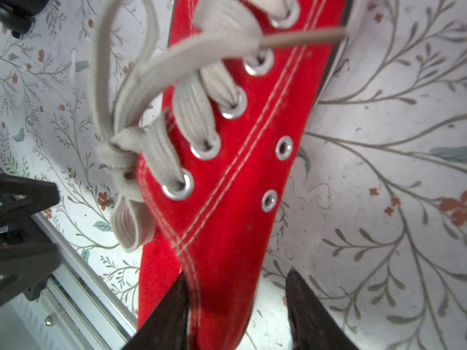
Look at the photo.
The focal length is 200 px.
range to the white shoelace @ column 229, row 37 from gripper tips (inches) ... 3.8
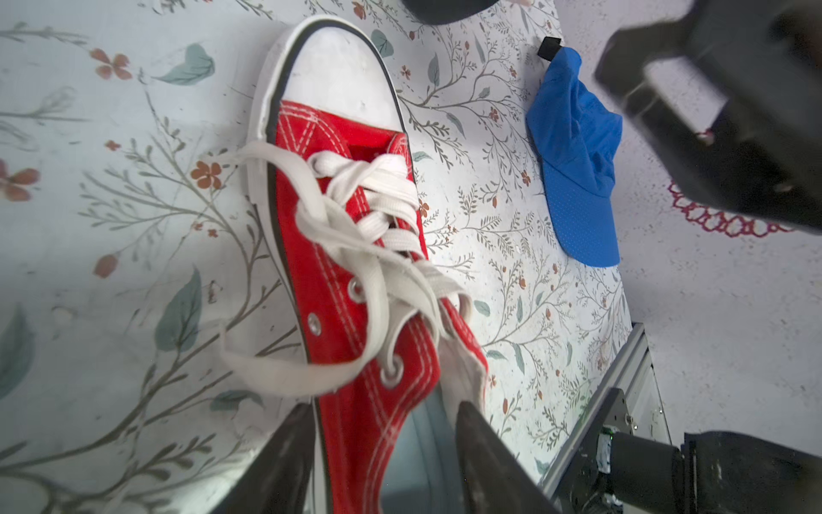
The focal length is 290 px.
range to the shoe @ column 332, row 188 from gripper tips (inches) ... 3.1
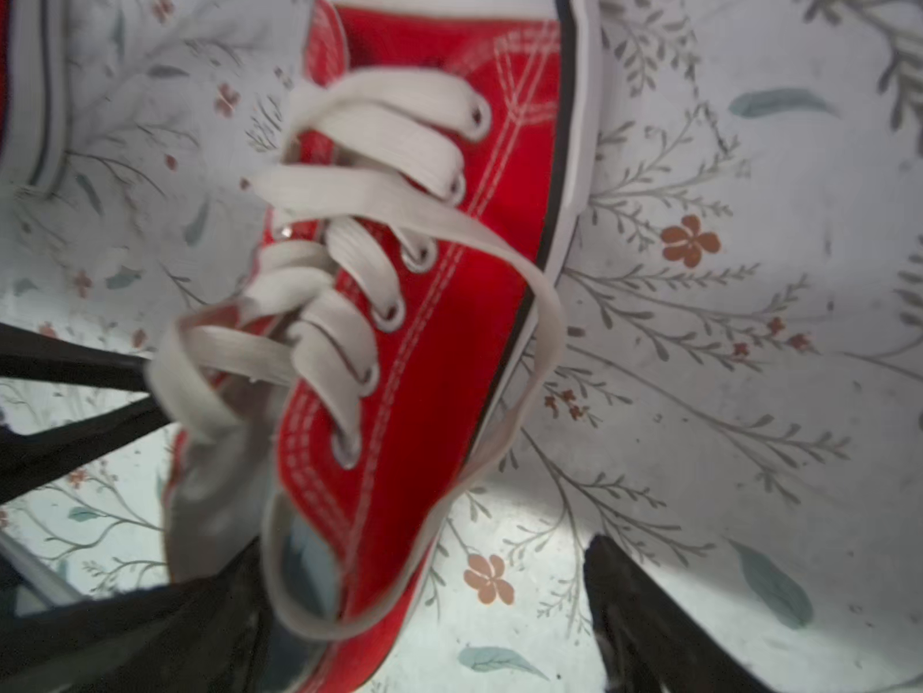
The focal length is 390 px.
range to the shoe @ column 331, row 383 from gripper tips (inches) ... 1.9
